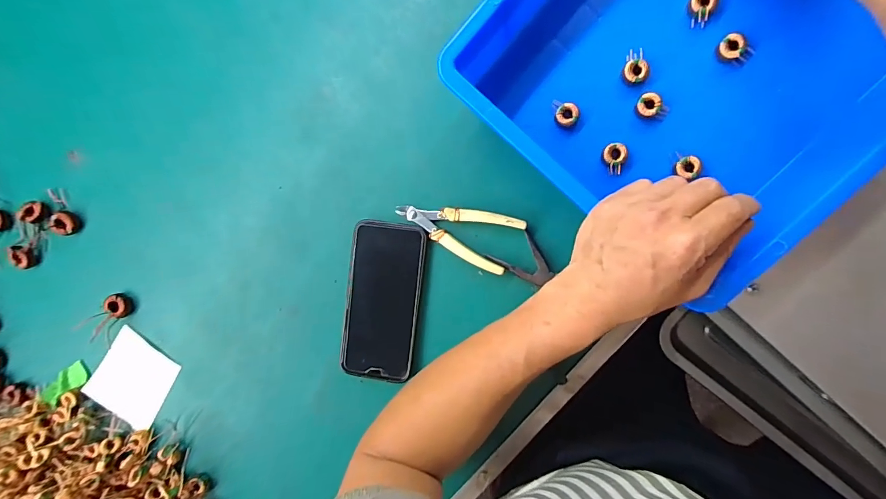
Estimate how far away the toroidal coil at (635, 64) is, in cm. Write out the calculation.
Edges: (632, 49), (632, 84)
Real size across the view ≈ 3.2 cm
Size in the image = 84 - 49 = 35 px
Focal length ≈ 400 px
Depth = focal length · real size / size in the image = 400 · 3.2 / 35 = 36.6 cm
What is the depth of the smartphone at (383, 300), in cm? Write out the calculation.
Edges: (392, 222), (373, 378)
Real size across the view ≈ 16.2 cm
Size in the image = √((392 - 373)² + (378 - 222)²) = 157 px
Depth = focal length · real size / size in the image = 400 · 16.2 / 157 = 41.3 cm
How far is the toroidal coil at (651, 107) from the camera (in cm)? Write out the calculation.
Edges: (634, 108), (667, 108)
Real size across the view ≈ 2.9 cm
Size in the image = 667 - 634 = 33 px
Depth = focal length · real size / size in the image = 400 · 2.9 / 33 = 35.2 cm
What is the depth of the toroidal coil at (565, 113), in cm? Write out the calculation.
Edges: (566, 101), (566, 129)
Real size across the view ≈ 2.5 cm
Size in the image = 129 - 101 = 28 px
Depth = focal length · real size / size in the image = 400 · 2.5 / 28 = 35.7 cm
